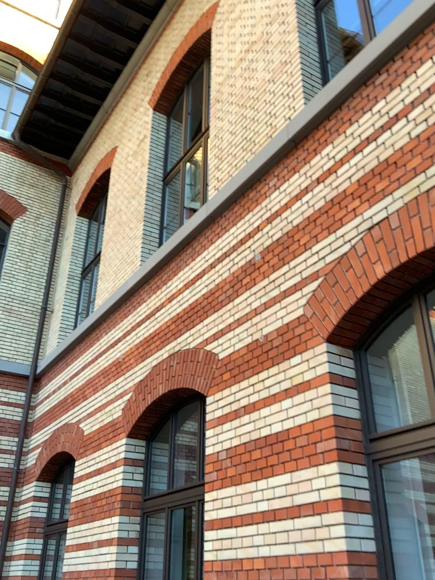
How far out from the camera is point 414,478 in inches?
141

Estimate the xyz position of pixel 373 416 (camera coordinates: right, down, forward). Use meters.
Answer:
(1.05, 0.85, 3.82)

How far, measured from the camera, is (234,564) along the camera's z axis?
13.5 ft

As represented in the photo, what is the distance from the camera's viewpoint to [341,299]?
12.7 feet

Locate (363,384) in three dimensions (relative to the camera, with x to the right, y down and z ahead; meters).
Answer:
(0.96, 0.62, 3.75)

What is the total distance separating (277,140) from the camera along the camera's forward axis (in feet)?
16.0

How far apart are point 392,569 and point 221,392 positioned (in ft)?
6.28

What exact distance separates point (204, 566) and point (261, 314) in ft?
6.56

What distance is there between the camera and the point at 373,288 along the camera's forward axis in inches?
142

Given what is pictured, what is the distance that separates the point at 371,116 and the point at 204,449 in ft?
9.68

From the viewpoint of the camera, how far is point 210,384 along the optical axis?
16.3 feet

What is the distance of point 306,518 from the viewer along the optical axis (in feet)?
11.8

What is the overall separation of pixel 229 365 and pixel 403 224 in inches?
78.4

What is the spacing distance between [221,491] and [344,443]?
1.32 meters

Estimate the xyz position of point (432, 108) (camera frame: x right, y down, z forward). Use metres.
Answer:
(1.37, -1.15, 3.58)

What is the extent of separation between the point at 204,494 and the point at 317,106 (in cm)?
326

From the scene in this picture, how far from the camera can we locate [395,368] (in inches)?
161

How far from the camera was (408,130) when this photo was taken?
12.2 feet
